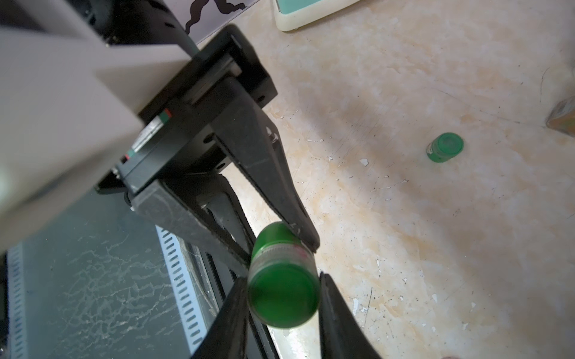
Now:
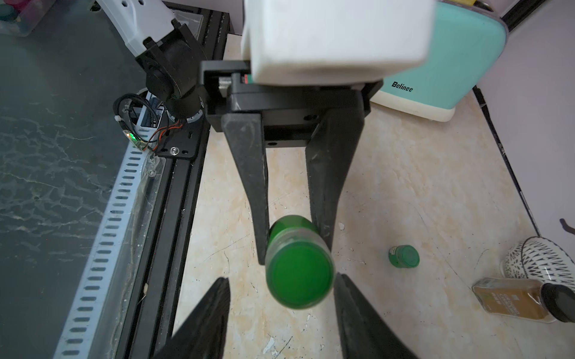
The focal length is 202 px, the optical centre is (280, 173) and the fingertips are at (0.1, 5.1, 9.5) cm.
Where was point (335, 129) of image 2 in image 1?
[228, 137]
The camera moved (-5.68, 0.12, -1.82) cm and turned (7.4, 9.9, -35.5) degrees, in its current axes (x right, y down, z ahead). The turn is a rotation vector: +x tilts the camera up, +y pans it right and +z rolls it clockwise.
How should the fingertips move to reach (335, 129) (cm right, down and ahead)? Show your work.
Same point in image 1: (228, 137)
Lens distortion: small
Without the rotation = (228, 137) rotated by (-7.4, -9.9, 35.5) degrees = (217, 126)
Shift in x = 217 - 335 = -118 px
Pixels from centre = 217 - 280 = -63 px
Depth = (focal length × move right - pixels from centre × move ahead) / shift = (202 × (-5.68) - (-63) × (-1.82)) / (-118) = (-1147.36 - 114.66) / (-118) = -1262.02 / (-118) = 10.7 cm
Right of the camera ≈ 2.9 cm
Down from the camera ≈ -2.1 cm
From the fingertips = (right, down, depth) - fingertips = (2.9, -2.1, 10.7) - (0.1, 5.1, 9.5) = (2.8, -7.2, 1.2) cm
If I closed now, would that point be between the fingertips? no
